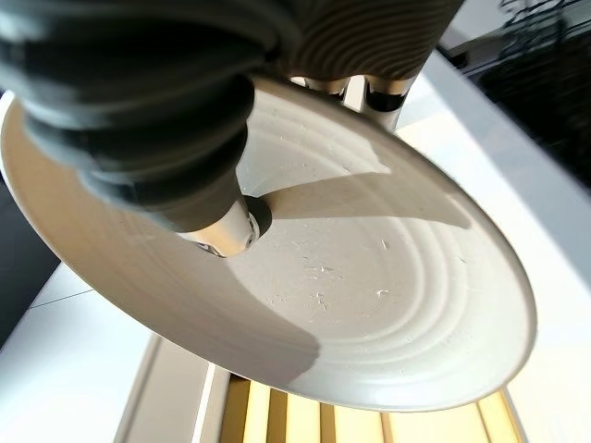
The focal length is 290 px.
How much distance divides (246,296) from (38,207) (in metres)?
0.12

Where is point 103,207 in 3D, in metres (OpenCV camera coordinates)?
(-0.089, -0.006, 0.131)

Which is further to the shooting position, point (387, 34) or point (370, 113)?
point (370, 113)

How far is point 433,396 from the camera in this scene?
14.0cm

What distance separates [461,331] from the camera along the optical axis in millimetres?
112

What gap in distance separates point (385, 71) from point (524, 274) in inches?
2.51

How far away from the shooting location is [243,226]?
0.315ft

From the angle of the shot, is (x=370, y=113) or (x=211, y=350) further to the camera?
(x=211, y=350)

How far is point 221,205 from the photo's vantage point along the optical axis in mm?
76

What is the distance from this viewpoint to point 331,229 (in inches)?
4.60

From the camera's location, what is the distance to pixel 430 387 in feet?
0.46

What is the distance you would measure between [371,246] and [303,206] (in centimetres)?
3.0

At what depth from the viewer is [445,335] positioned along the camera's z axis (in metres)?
0.12

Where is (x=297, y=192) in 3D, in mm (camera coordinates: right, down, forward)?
(1, -11, 107)

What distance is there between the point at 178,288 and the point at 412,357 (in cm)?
14.3

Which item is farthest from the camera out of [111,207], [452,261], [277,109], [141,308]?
[141,308]

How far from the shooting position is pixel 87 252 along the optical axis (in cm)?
14.4

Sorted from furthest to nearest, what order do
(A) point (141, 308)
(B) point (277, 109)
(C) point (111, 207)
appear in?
(A) point (141, 308) → (C) point (111, 207) → (B) point (277, 109)

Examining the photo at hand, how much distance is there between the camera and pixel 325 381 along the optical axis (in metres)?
0.19

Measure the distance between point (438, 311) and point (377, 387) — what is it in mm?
81

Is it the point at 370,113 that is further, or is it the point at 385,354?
the point at 385,354

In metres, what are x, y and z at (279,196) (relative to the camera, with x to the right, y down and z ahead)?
(-0.006, -0.010, 0.113)

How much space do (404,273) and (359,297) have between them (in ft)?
0.12
